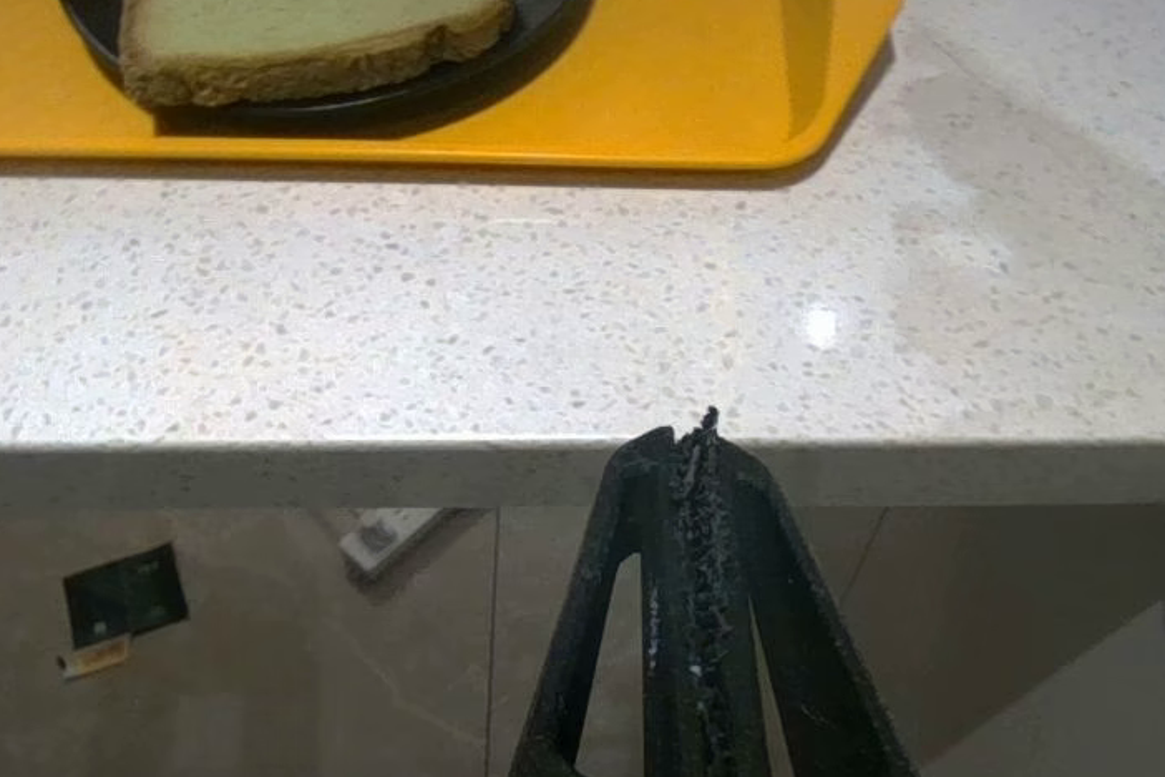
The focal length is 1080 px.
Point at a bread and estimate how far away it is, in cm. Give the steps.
Position in the image: (284, 10)
Edge pixels: (123, 14), (511, 14)
Size in the image = 511 − 123 = 388 px
Physical size ≈ 13.3 cm
Distance = focal length × physical size ÷ size in the image = 1080 × 13.3 ÷ 388 = 37.0 cm
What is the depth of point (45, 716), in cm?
118.5
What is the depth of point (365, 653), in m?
1.229
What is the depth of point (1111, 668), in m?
0.501
